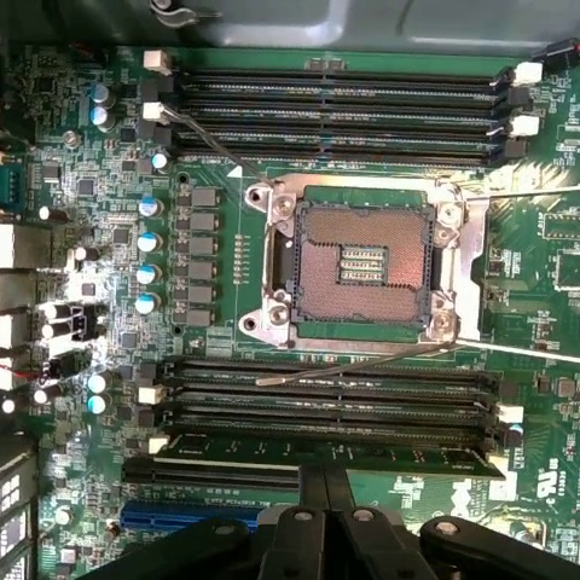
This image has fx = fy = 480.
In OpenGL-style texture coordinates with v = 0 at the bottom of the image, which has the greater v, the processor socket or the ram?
the processor socket

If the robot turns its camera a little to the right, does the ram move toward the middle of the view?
yes

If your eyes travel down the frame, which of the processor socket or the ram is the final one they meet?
the ram

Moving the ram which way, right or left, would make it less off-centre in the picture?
left

